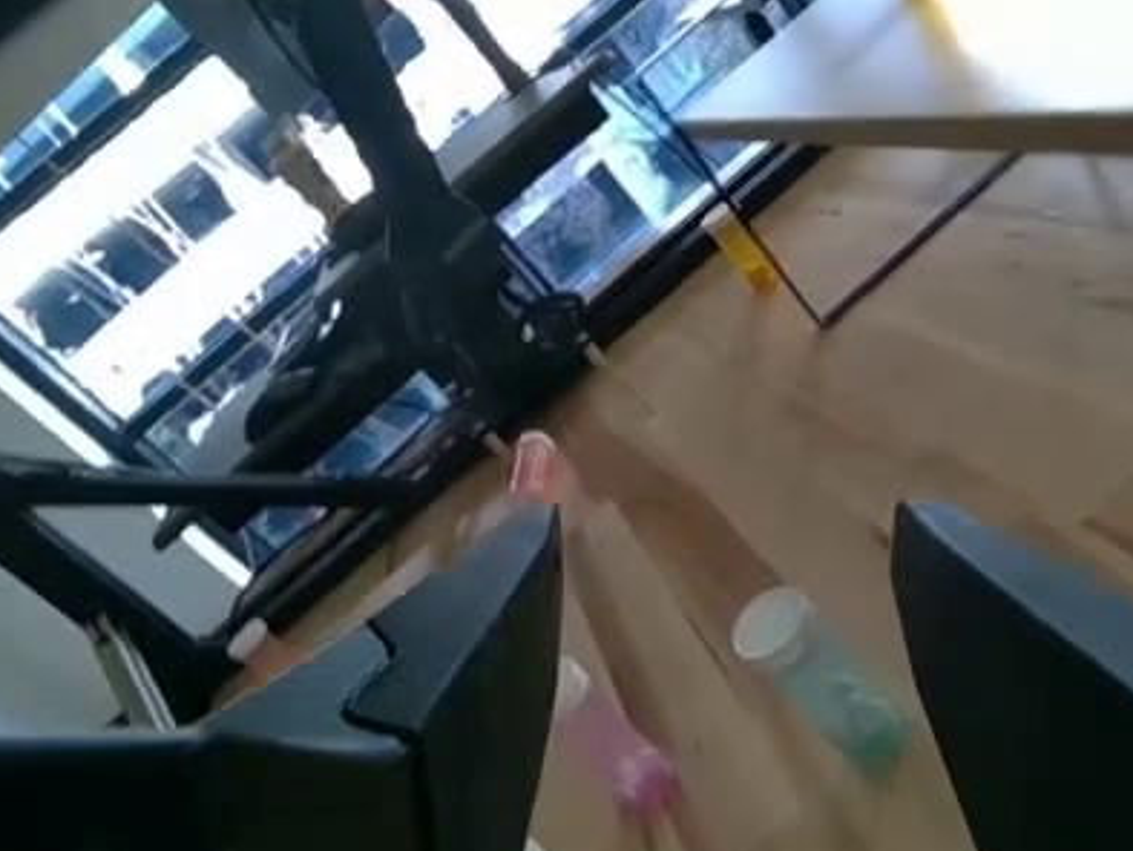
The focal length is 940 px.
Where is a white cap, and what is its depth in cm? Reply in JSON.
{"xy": [772, 619], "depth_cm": 28.7}
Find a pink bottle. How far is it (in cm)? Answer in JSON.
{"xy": [631, 766], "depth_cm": 36.2}
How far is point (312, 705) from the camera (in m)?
0.06
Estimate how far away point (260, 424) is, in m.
1.10
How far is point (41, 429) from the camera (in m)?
3.34
